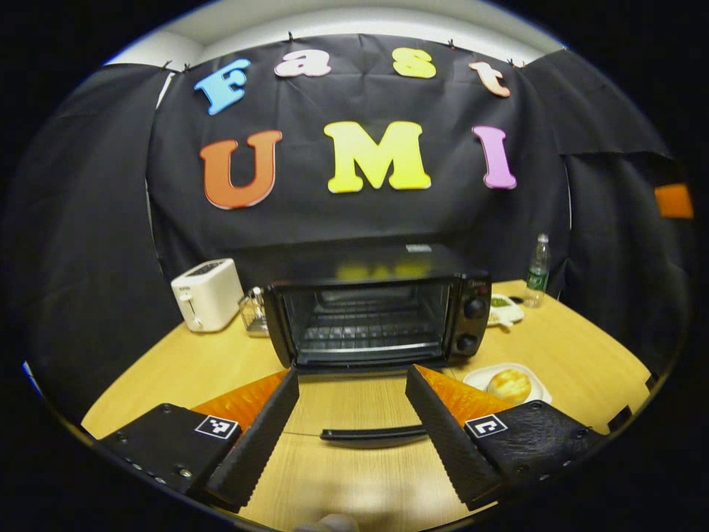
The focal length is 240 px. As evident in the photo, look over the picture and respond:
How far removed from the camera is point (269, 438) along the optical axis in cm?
7.4

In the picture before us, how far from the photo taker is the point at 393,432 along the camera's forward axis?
0.693 ft

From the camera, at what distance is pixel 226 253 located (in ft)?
2.280

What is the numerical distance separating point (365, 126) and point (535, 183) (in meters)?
0.678

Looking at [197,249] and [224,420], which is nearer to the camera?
[224,420]

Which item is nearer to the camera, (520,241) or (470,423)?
(470,423)

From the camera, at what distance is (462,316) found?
30.7 centimetres

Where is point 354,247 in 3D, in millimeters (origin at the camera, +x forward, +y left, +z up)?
(706, 1, 62)

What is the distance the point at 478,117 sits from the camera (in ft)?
2.080

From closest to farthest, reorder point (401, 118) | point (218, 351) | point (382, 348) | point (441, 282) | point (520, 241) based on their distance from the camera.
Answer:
point (441, 282) → point (382, 348) → point (218, 351) → point (401, 118) → point (520, 241)

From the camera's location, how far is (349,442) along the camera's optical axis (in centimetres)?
20.9

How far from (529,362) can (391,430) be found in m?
0.288

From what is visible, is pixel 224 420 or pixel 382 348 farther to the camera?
pixel 382 348

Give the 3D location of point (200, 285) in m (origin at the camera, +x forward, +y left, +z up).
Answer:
(0.443, 0.343, -0.048)

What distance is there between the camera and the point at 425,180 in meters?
0.683

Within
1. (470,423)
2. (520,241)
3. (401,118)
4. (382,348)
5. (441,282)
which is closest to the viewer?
(470,423)

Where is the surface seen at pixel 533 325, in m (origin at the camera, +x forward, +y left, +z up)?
(0.411, -0.413, -0.153)

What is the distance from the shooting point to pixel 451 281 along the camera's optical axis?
29.8 cm

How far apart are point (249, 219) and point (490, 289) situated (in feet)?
2.223

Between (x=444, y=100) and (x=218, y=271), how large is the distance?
3.221ft

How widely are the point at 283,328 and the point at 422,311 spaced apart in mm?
271

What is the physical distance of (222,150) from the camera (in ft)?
2.029

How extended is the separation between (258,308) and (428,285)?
1.311 ft
